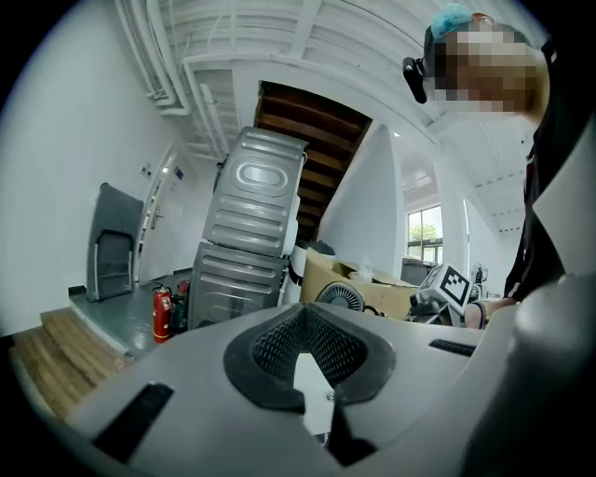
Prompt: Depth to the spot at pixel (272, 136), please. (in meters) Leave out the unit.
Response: 0.85

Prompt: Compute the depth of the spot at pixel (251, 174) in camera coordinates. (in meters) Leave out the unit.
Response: 0.80

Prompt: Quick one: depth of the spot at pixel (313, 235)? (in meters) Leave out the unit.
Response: 2.61

